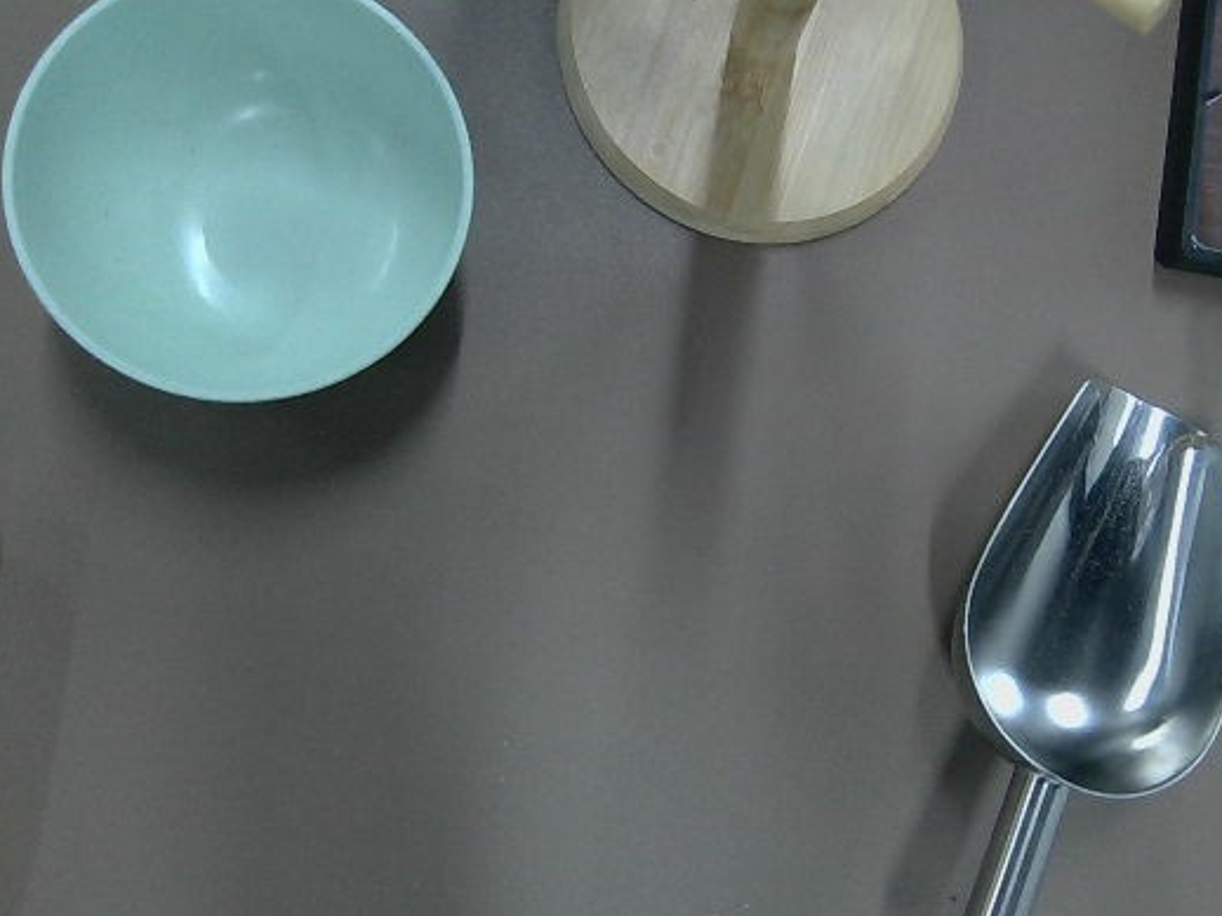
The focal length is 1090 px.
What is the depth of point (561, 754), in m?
0.374
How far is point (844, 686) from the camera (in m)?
0.388
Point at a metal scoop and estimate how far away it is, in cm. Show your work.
Position in the image: (1098, 620)
Endpoints: (963, 691), (1218, 723)
Apparent size = √((1218 − 963)² + (723 − 691)²) = 257 px
True size ≈ 8.8 cm
Depth = focal length × true size ÷ apparent size = 1090 × 8.8 ÷ 257 = 37.3 cm
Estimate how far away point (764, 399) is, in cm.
39.3
